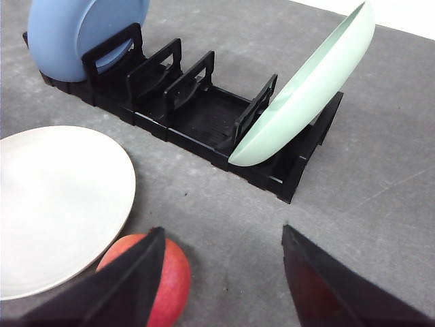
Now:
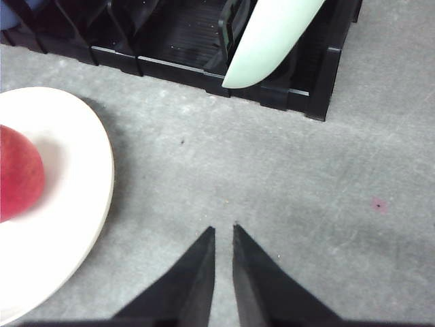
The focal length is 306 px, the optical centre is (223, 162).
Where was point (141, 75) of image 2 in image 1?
[166, 140]
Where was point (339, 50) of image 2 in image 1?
[306, 159]
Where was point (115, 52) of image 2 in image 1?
[153, 120]
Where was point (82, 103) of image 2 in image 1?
[122, 149]
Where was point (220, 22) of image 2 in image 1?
[236, 123]
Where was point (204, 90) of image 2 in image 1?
[209, 162]
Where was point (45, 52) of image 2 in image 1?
[94, 105]
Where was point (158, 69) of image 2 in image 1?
[181, 139]
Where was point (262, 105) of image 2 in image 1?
[248, 182]
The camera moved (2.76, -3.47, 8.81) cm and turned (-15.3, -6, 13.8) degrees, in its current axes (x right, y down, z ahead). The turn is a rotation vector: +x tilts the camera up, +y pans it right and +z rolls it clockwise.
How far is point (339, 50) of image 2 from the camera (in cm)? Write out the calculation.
Same point in image 1: (306, 159)
Lens distortion: small
Without the rotation = (306, 159) rotated by (15.3, 6, -13.8) degrees = (333, 48)
Parallax in x = 333 - 339 = -6 px, too small to triangulate
Depth ≈ 18.0 cm
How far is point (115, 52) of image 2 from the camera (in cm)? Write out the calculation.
Same point in image 1: (153, 120)
Lens distortion: small
Without the rotation = (153, 120) rotated by (15.3, 6, -13.8) degrees = (164, 50)
Parallax in x = 164 - 115 = 49 px
Pixels from centre = 164 - 223 = -59 px
Depth = (focal length · move right - pixels from centre · move ahead) / parallax = (306 · 2.76 - (-59) · 8.81) / 49 = (844.56 - (-519.79)) / 49 = 1364.35 / 49 = 27.8 cm
